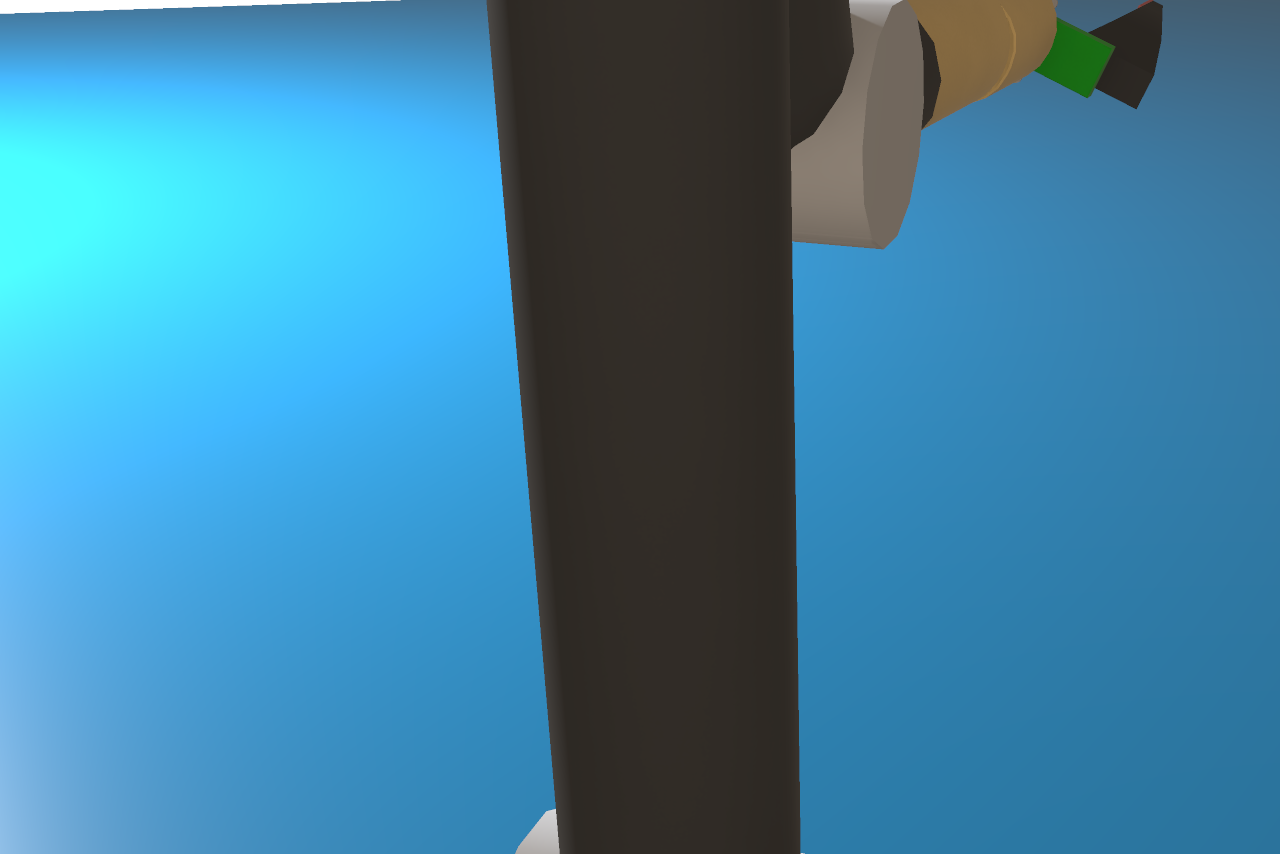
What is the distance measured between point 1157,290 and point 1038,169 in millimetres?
406

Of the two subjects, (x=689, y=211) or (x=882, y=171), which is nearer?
(x=689, y=211)

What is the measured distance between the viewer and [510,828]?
678mm

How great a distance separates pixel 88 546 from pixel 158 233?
0.649 m

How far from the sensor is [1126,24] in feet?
2.324

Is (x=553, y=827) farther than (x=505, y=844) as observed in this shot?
No

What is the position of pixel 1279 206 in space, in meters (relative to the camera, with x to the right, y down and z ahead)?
(0.546, -0.188, 1.564)

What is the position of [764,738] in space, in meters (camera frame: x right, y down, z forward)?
(0.024, 0.061, 0.356)

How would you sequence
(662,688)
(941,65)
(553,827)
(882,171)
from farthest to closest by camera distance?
(941,65) → (882,171) → (553,827) → (662,688)

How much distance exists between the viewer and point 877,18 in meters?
0.475

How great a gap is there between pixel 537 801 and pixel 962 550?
0.301 meters

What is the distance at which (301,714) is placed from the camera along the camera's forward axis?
0.759 meters

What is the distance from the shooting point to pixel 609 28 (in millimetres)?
288

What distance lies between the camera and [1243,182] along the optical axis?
5.415 ft

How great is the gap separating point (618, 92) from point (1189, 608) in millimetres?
622

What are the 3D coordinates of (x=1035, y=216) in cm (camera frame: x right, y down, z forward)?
(33.3, -17.7, 154.1)

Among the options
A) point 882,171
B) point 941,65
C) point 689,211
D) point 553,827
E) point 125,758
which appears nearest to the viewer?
point 689,211

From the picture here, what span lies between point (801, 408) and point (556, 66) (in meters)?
0.817

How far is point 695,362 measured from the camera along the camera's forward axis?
1.031ft

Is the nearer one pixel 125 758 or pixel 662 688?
pixel 662 688

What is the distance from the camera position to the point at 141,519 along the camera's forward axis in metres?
0.954

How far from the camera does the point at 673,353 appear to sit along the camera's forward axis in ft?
1.025
